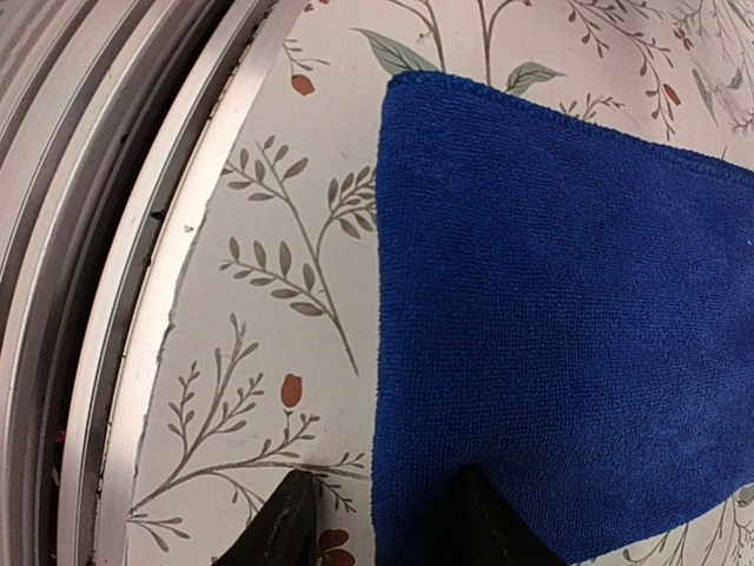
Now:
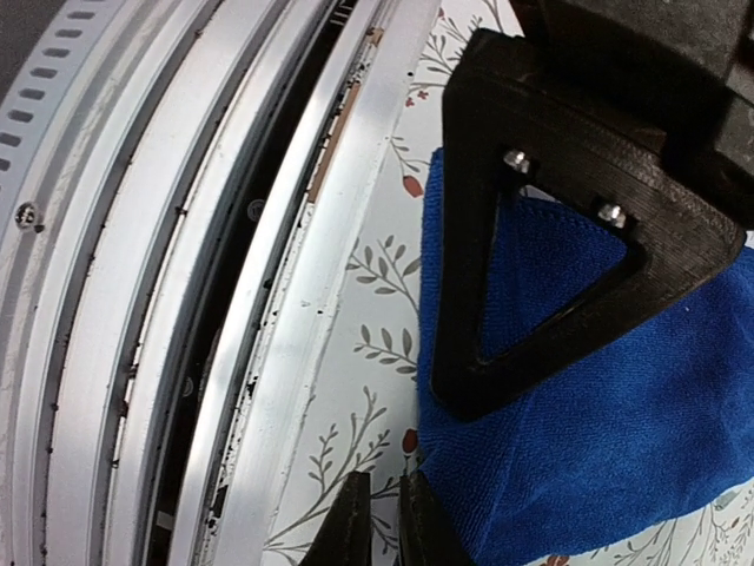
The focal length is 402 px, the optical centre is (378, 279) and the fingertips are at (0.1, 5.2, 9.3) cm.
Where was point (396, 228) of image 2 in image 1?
[279, 128]
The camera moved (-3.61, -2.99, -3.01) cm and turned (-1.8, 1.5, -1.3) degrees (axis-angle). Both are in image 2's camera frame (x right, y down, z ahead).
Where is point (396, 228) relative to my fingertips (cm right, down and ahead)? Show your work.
In image 1: (279, 128)
Lens distortion: small
With the camera's turn undone = (279, 128) rotated by (1.8, -1.5, 1.3) degrees = (270, 110)
Shift in x = 270 - 396 = -126 px
Pixels from centre = 270 - 378 = -108 px
Depth = (focal length * move right - pixels from centre * move ahead) / shift = (402 * (-3.61) - (-108) * (-3.01)) / (-126) = (-1451.22 - 325.08) / (-126) = -1776.3 / (-126) = 14.1 cm
Right of the camera = (x - centre x) * depth / focal length = (396 - 378) * 14.1 / 402 = 0.6 cm
Down from the camera = (y - centre y) * depth / focal length = (228 - 279) * 14.1 / 402 = -1.8 cm
Offset = (right, down, depth) - fingertips = (0.6, -1.8, 14.1) - (0.1, 5.2, 9.3) = (0.5, -7.0, 4.8) cm
Would the fingertips close on that exact spot? no
